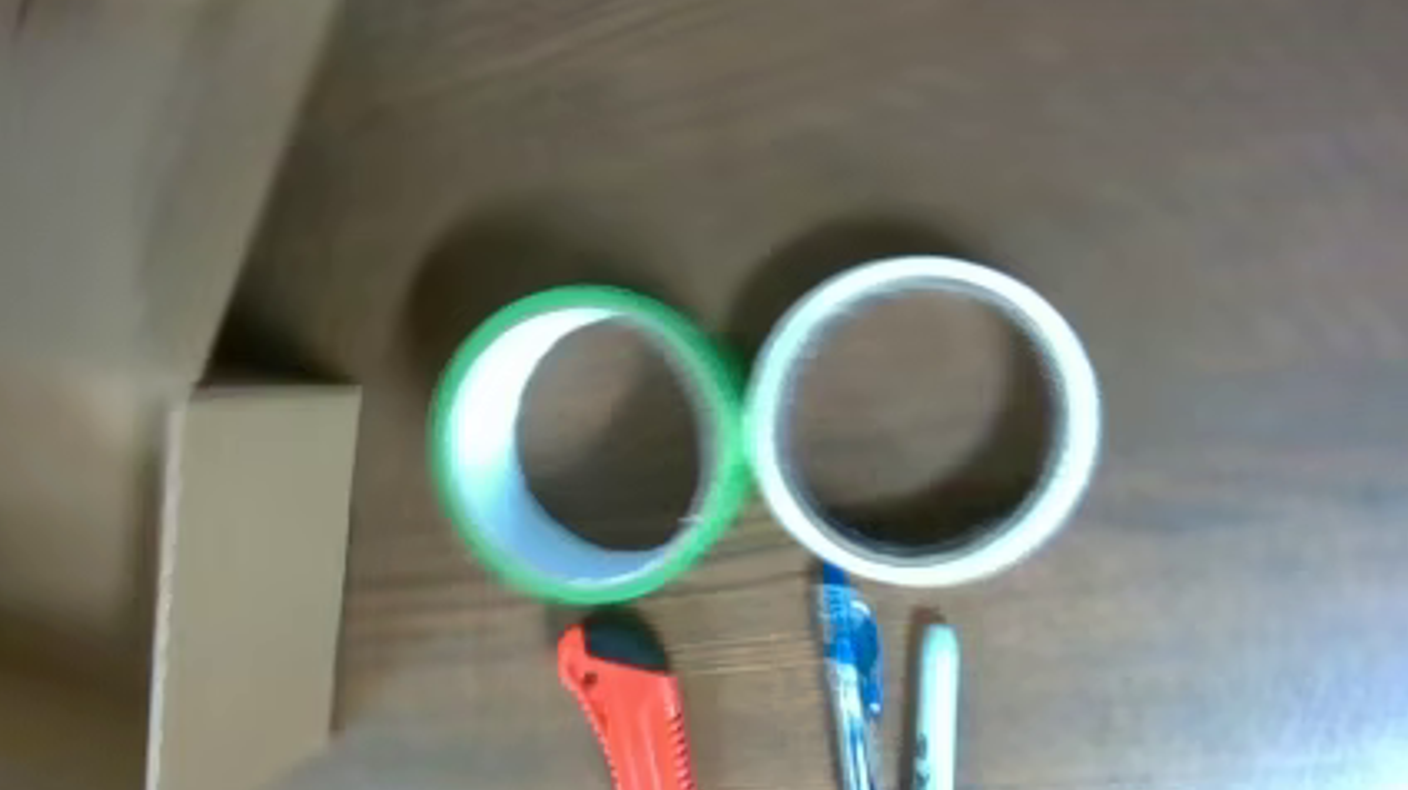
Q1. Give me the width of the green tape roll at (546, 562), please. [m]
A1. 0.090

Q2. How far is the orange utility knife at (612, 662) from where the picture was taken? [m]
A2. 0.350

